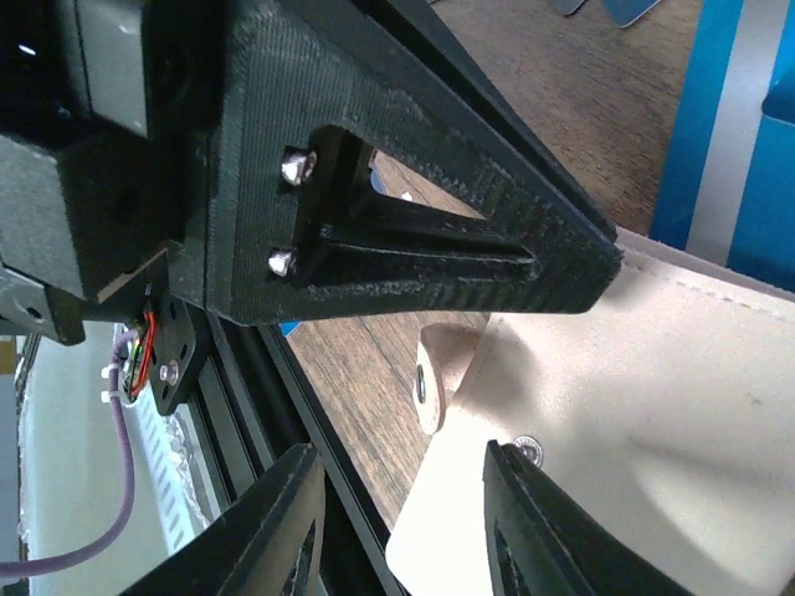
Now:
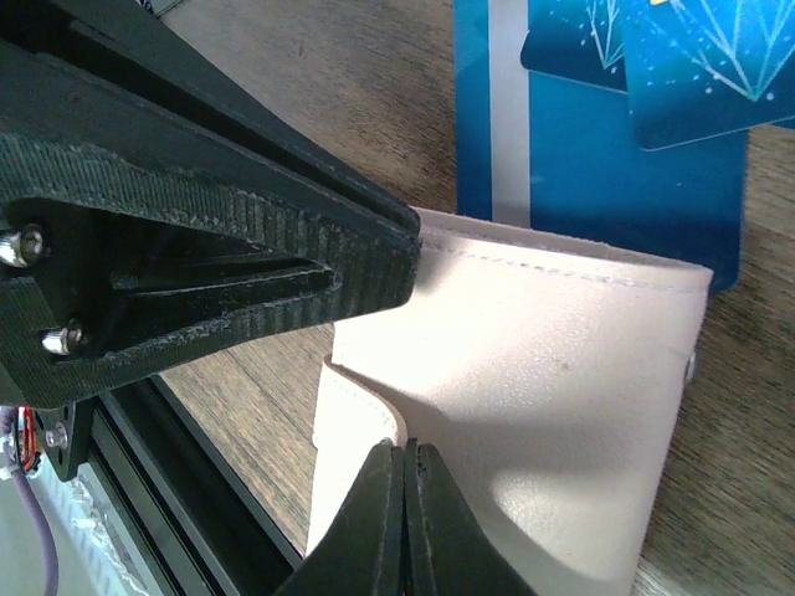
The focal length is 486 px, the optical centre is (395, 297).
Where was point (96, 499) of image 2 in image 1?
[187, 438]
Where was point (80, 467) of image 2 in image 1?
[179, 406]
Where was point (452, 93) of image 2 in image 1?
[673, 127]
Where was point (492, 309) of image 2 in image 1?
[695, 324]
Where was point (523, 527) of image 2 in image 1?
[688, 537]
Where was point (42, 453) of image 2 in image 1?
[146, 386]
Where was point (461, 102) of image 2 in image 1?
[681, 137]
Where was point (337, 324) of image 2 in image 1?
[515, 313]
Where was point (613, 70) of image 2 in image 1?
out of view
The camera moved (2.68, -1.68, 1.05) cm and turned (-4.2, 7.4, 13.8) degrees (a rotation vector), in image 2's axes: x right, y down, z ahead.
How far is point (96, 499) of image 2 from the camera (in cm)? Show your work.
Same point in image 1: (187, 438)
Lens distortion: small
With the camera's turn undone = (187, 438) rotated by (4.2, -7.4, -13.8) degrees = (153, 462)
Shift in x = 153 - 96 = 57 px
Pixels from centre = 153 - 395 = -242 px
Depth = (focal length * move right - pixels from centre * move ahead) / shift = (486 * 2.68 - (-242) * 1.05) / 57 = (1302.48 - (-254.1)) / 57 = 1556.58 / 57 = 27.3 cm
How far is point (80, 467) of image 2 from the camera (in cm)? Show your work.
Same point in image 1: (179, 406)
Lens distortion: small
With the camera's turn undone = (179, 406) rotated by (4.2, -7.4, -13.8) degrees = (135, 433)
Shift in x = 135 - 80 = 55 px
Pixels from centre = 135 - 395 = -260 px
Depth = (focal length * move right - pixels from centre * move ahead) / shift = (486 * 2.68 - (-260) * 1.05) / 55 = (1302.48 - (-273)) / 55 = 1575.48 / 55 = 28.6 cm
